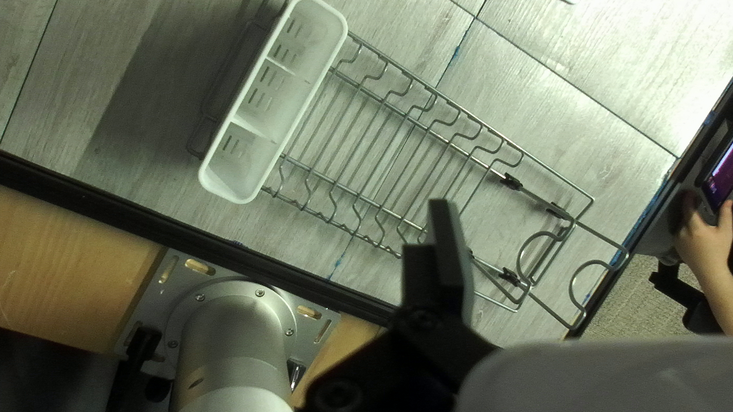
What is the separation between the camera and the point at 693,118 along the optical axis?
58.7 centimetres

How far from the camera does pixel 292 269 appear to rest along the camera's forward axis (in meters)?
0.539

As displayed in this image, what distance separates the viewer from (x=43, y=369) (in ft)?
1.679

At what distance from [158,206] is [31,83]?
135 mm

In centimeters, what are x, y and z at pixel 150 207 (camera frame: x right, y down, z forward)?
(-19.5, 0.2, 48.8)

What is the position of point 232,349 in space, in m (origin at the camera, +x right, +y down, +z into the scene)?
(-0.105, 0.113, 0.417)

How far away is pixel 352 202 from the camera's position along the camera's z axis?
52.7 centimetres

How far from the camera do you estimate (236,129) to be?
46.0 cm

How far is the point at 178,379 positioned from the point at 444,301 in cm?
40.6

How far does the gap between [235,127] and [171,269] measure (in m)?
0.156

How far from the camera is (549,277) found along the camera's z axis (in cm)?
60.3

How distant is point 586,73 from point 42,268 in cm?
55.4

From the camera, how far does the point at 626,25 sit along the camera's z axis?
1.754 ft

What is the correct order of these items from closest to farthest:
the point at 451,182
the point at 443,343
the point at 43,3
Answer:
the point at 443,343 < the point at 43,3 < the point at 451,182

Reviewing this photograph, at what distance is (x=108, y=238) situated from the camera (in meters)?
0.490

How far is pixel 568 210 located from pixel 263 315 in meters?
0.348

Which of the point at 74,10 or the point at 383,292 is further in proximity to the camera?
the point at 383,292

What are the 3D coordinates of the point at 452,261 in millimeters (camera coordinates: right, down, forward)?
(19, 12, 115)

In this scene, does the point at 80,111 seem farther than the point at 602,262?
No

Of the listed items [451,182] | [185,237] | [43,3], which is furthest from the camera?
[451,182]

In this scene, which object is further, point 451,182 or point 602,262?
point 602,262

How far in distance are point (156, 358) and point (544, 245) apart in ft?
1.405

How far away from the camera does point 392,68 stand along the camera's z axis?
0.496 m
